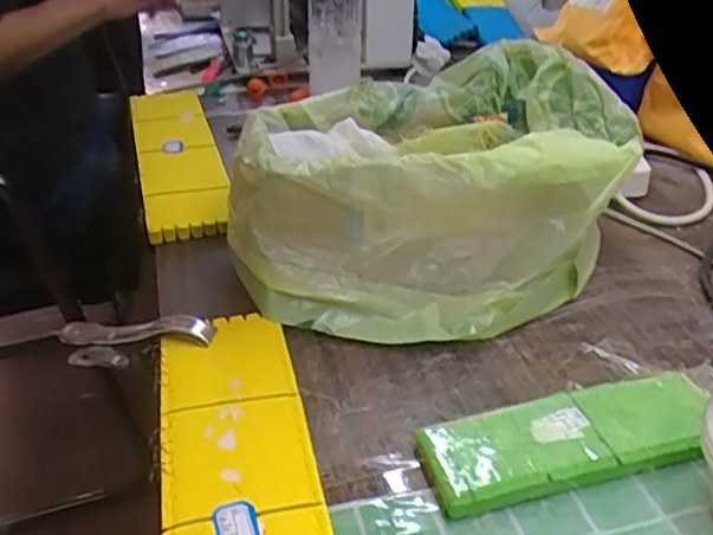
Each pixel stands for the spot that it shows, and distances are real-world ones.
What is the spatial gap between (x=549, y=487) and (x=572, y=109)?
316 mm

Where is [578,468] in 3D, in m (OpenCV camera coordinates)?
(0.119, 0.107, 0.366)

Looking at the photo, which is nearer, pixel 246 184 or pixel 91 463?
pixel 246 184

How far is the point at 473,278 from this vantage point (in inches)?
19.76

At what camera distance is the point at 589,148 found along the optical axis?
0.484 meters

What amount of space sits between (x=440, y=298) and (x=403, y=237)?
0.051 m

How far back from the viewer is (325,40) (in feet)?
2.699

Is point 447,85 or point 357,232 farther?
point 447,85

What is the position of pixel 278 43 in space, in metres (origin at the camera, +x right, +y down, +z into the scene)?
(-0.104, -0.298, 0.909)

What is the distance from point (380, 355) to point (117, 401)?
1152 millimetres

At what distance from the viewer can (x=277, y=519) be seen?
1.104ft

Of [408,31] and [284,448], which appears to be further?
[408,31]

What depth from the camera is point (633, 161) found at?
485mm

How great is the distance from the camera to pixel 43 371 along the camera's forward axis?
1.420 meters

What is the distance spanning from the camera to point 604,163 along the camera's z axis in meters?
0.478

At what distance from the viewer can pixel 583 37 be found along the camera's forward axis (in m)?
0.758

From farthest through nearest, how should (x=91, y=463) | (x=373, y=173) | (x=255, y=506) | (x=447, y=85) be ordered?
(x=91, y=463) → (x=447, y=85) → (x=373, y=173) → (x=255, y=506)

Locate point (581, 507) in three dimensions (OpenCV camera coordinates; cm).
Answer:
(11.7, 12.5, 35.7)

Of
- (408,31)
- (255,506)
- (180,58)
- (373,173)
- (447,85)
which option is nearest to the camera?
(255,506)

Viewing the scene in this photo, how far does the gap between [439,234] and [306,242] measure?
3.72 inches

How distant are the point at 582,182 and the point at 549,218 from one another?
0.033m

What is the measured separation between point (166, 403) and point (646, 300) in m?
0.356

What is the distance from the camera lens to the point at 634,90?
2.484ft
